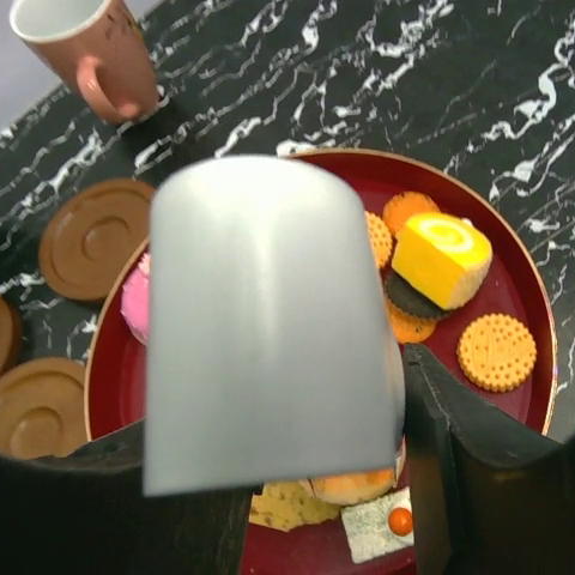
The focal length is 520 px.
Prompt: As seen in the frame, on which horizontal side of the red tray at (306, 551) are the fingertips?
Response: Right

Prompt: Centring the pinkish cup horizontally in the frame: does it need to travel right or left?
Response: Right

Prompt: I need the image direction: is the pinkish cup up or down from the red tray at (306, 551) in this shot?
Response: Up

